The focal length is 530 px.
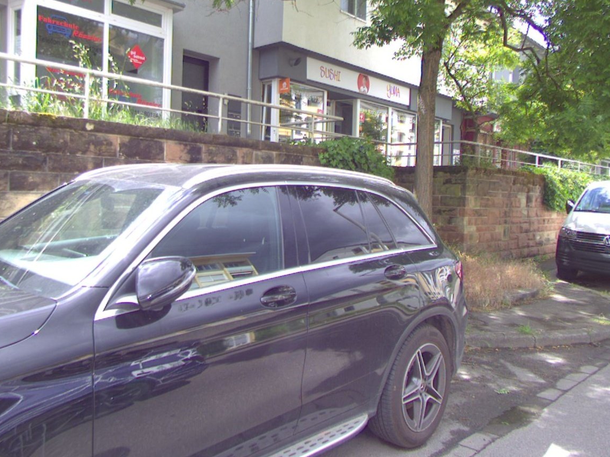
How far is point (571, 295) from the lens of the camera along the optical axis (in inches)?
323

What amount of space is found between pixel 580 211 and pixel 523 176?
131 centimetres

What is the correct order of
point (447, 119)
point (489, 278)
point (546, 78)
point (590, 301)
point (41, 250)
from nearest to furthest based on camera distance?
point (41, 250)
point (489, 278)
point (590, 301)
point (546, 78)
point (447, 119)

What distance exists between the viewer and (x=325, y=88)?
13159 millimetres

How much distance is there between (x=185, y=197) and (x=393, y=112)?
1421 centimetres

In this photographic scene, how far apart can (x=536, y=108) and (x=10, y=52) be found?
936cm

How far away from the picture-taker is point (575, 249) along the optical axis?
1040cm

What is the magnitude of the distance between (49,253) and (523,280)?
22.3 feet

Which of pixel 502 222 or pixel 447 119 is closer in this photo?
pixel 502 222

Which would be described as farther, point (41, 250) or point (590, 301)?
point (590, 301)

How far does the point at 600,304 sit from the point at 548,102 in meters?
4.68

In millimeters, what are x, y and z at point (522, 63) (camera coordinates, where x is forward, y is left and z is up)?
(9954, -3790, 2842)

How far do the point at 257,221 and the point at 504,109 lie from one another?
9.95 m

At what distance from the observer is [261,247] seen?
4050 millimetres

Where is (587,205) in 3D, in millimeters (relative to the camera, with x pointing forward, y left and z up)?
(11022, -5295, 448)

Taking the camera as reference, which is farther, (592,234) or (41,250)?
(592,234)

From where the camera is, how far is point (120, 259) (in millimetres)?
3440

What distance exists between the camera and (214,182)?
222 cm

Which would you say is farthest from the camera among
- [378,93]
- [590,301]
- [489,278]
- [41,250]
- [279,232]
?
[378,93]

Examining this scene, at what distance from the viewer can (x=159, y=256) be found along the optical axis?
351cm

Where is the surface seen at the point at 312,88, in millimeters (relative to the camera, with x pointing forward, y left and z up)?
(13451, -140, 3435)

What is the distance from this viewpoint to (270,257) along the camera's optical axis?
4028 millimetres

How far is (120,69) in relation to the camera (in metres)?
5.09
